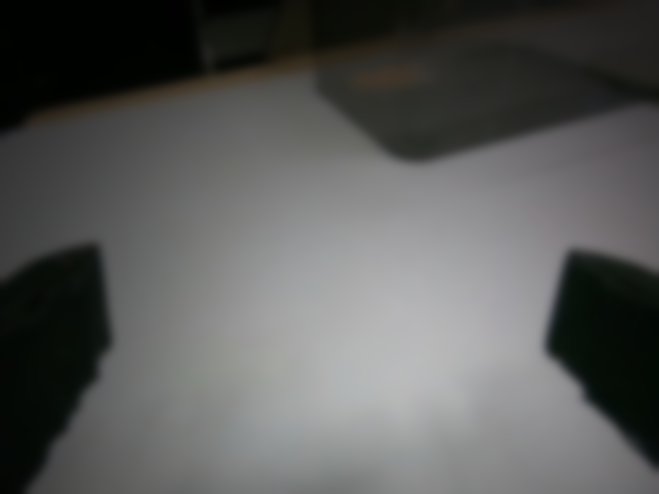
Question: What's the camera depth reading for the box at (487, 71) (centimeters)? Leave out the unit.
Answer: 27.7

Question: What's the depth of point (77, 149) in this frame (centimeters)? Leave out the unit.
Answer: 33.7

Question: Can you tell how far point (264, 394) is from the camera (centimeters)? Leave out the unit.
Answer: 17.2

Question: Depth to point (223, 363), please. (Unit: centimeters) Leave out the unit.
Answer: 18.3

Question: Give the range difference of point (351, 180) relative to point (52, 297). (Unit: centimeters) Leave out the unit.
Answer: 22.2

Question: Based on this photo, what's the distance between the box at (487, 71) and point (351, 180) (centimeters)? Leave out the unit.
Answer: 10.3

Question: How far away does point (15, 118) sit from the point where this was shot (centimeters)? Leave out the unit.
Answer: 117.5

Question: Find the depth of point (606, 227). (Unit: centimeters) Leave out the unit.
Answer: 24.5

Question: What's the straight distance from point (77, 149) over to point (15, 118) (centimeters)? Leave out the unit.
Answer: 112.1

